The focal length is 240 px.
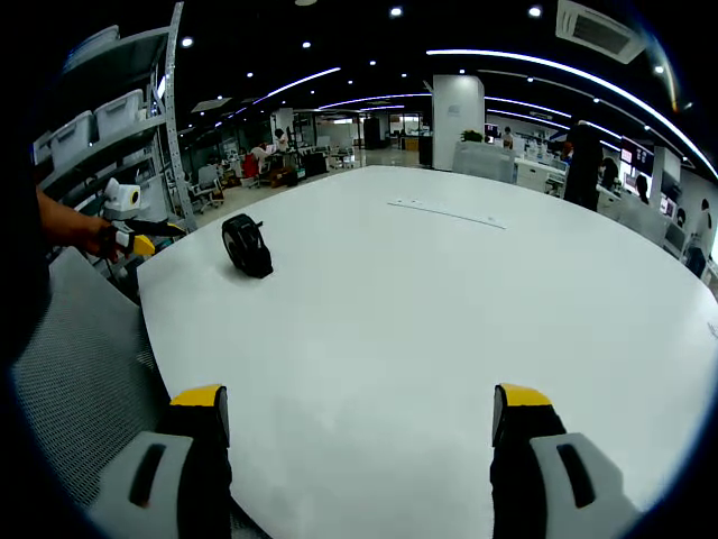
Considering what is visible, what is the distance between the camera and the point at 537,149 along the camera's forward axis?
11.799ft

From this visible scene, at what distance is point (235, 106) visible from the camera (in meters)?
4.21

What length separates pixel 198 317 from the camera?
0.26m

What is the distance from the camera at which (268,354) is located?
0.712ft

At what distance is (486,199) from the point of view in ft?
2.03

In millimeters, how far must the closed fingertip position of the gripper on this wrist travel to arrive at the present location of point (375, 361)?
83

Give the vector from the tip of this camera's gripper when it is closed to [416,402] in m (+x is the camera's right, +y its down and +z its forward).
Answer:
(0.039, 0.039, 0.043)

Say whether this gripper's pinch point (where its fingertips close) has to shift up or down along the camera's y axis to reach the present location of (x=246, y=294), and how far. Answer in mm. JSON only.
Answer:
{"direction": "up", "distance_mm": 38}

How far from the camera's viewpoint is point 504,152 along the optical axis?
49.23 inches

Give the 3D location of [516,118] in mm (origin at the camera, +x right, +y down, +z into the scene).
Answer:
(4147, -4312, 4313)

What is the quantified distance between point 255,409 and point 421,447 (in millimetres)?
138

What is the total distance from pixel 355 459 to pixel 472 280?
259 millimetres

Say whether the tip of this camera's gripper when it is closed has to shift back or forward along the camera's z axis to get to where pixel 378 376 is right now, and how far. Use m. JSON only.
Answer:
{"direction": "forward", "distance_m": 0.067}

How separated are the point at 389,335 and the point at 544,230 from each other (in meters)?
0.48

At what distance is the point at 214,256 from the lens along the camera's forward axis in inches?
16.19

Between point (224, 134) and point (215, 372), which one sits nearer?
point (215, 372)

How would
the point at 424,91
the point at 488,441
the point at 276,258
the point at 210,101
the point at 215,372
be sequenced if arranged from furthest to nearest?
the point at 424,91, the point at 210,101, the point at 276,258, the point at 215,372, the point at 488,441

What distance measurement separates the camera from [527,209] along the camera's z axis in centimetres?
56.1

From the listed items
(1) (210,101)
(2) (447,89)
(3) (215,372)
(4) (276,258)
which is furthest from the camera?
(2) (447,89)

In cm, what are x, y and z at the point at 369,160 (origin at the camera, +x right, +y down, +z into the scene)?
(15.1, -286.8, 528.1)

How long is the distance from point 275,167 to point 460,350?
516.4 centimetres

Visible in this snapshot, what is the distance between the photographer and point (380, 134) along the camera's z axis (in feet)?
18.08

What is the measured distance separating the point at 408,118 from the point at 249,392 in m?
6.71

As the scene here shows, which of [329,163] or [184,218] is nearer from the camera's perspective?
[184,218]

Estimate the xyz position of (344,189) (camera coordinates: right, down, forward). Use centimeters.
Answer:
(-6.2, -29.5, 75.2)

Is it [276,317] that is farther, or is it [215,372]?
[276,317]

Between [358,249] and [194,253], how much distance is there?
37.8cm
